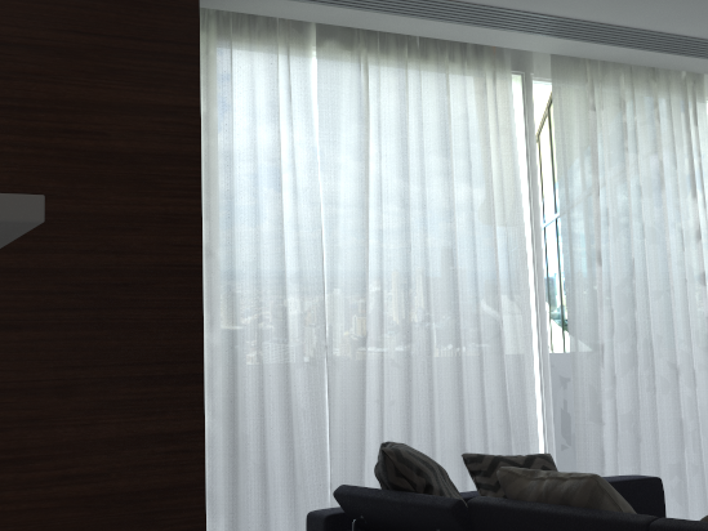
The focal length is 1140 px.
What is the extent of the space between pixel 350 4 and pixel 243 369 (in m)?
1.60

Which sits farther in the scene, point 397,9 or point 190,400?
point 397,9

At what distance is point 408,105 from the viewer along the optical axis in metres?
5.30

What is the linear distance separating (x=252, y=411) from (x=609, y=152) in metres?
2.35

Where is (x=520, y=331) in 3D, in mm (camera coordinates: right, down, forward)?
(805, 320, 5494)

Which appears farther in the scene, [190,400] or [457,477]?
[457,477]

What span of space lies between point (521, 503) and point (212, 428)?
1832 millimetres

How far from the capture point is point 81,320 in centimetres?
284

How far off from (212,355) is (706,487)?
8.91 feet

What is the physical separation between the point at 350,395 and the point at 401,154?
1.13 metres

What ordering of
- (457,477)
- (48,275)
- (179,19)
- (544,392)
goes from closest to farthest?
1. (48,275)
2. (179,19)
3. (457,477)
4. (544,392)

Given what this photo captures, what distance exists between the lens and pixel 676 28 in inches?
207

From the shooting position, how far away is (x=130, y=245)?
9.54 ft

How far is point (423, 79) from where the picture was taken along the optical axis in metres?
5.44

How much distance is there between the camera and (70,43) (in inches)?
114

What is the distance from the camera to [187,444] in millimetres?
2924

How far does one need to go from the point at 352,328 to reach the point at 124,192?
229 centimetres

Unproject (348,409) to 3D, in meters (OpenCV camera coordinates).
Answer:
(-0.02, 0.62, 5.05)

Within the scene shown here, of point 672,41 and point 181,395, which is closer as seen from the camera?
point 181,395

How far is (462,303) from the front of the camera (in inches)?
213

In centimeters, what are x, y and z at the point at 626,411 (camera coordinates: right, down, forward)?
(136, 73, 569)

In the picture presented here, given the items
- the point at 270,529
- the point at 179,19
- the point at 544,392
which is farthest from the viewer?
the point at 544,392

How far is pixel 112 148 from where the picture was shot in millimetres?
2911
